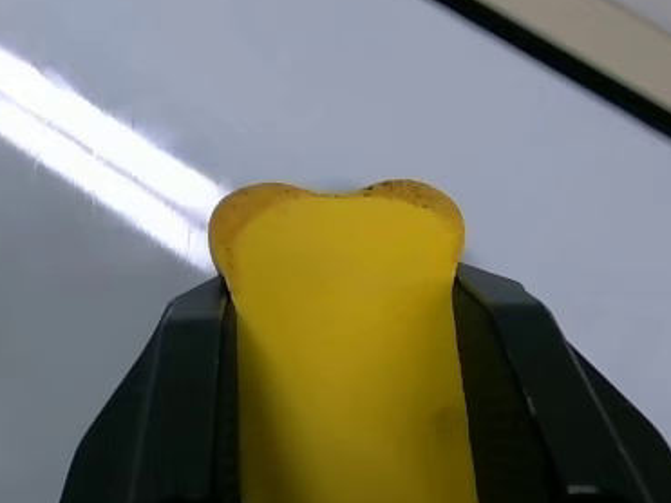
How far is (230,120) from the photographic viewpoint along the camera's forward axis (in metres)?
0.118

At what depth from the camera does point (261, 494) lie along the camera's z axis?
0.083 m

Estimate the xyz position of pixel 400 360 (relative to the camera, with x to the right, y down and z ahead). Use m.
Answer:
(0.008, 0.014, 0.090)

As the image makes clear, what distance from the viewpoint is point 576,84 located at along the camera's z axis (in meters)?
0.121

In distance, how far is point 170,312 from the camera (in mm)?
86

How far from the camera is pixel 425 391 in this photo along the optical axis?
0.295ft

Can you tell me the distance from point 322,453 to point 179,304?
0.025 metres

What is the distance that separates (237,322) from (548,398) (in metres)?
0.037

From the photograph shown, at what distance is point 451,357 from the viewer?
0.092 meters

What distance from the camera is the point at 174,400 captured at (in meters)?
0.071

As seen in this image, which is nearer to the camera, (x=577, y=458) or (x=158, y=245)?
(x=577, y=458)

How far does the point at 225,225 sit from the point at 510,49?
61 mm

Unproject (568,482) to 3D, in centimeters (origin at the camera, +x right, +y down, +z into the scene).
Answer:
(2.0, 2.0, 6.5)

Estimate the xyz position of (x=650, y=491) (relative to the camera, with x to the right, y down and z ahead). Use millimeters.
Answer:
(27, 21, 65)

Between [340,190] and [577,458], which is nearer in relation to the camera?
[577,458]

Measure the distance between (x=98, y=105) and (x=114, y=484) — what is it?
0.241 feet

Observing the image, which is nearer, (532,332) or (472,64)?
(532,332)

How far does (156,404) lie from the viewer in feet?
0.230

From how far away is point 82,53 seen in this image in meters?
0.119

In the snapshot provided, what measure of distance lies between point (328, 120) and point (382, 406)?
51mm
